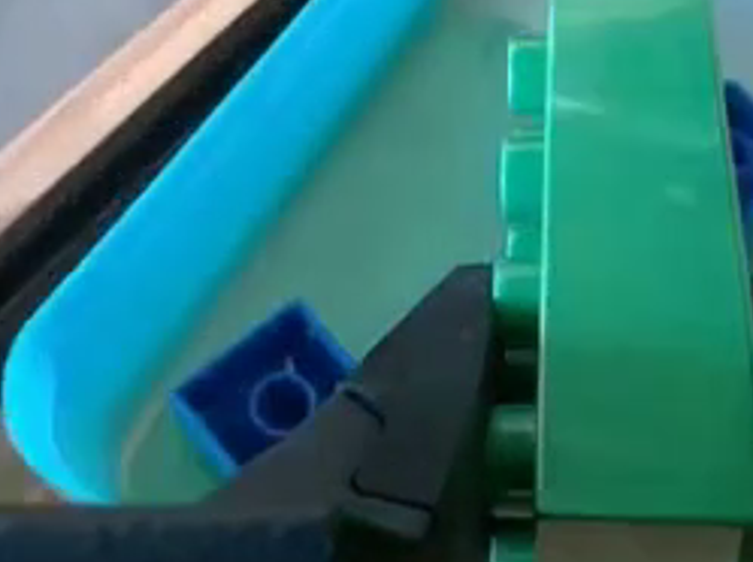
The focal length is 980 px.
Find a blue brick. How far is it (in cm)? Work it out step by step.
Location: (255, 391)
Opposite edges: (194, 439), (331, 335)
Apparent span = √((331 − 194)² + (439 − 335)²) = 172 px
Physical span ≈ 3.2 cm
Depth = focal length × physical span ÷ apparent span = 980 × 3.2 ÷ 172 = 18.2 cm
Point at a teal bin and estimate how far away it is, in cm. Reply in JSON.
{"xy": [316, 203], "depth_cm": 24.1}
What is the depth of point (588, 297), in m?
0.09
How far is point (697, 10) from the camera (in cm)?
11.6
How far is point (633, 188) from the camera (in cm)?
9.7
